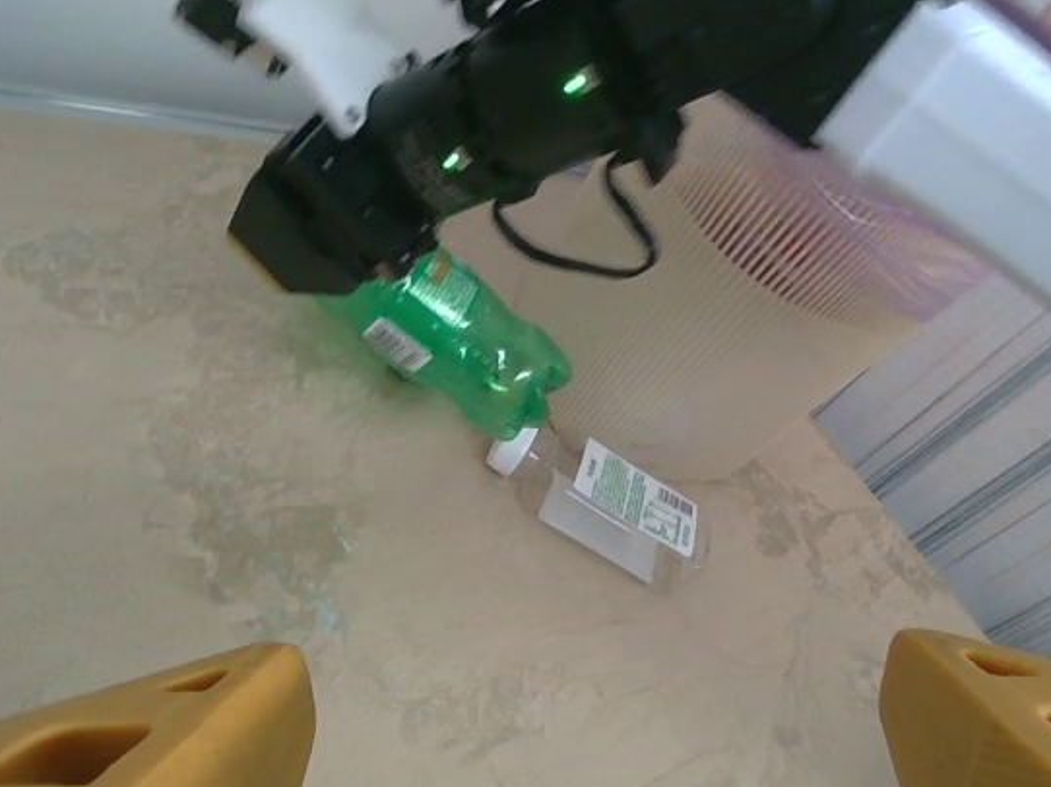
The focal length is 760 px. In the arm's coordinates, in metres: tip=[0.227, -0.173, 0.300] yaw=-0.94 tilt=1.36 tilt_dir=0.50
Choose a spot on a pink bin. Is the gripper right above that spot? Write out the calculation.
Pink bin: pixel (747, 311)
Where the gripper would land: below the picture
Gap right in the picture ~ 0.170 m
Gap up in the picture ~ 0.331 m
Picture right, in the arm's axes = (cos(yaw), sin(yaw)) = (cos(-0.94), sin(-0.94)) = (0.590, -0.808)
Picture up, in the arm's axes = (-sin(yaw), cos(yaw)) = (0.808, 0.590)
Move = gap right * picture right + gap up * picture up = 0.170 * (0.590, -0.808) + 0.331 * (0.808, 0.590) = (0.368, 0.058) m
Goal = tip + move = (0.227, -0.173) + (0.368, 0.058) = (0.595, -0.115) m
Length of the move = sqrt(0.368**2 + 0.058**2) = 0.373 m
Lined up (within 0.02 m)? 0.373 >= 0.02, so no
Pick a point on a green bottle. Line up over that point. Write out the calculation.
Green bottle: pixel (460, 334)
Where the gripper would land: below the picture
Gap right in the picture ~ 0.013 m
Gap up in the picture ~ 0.247 m
Picture right, in the arm's axes = (cos(yaw), sin(yaw)) = (cos(-0.94), sin(-0.94)) = (0.590, -0.808)
Picture up, in the arm's axes = (-sin(yaw), cos(yaw)) = (0.808, 0.590)
Move = gap right * picture right + gap up * picture up = 0.013 * (0.590, -0.808) + 0.247 * (0.808, 0.590) = (0.207, 0.135) m
Goal = tip + move = (0.227, -0.173) + (0.207, 0.135) = (0.434, -0.038) m
Length of the move = sqrt(0.207**2 + 0.135**2) = 0.247 m
Lined up already (within 0.02 m)? 0.247 >= 0.02, so no
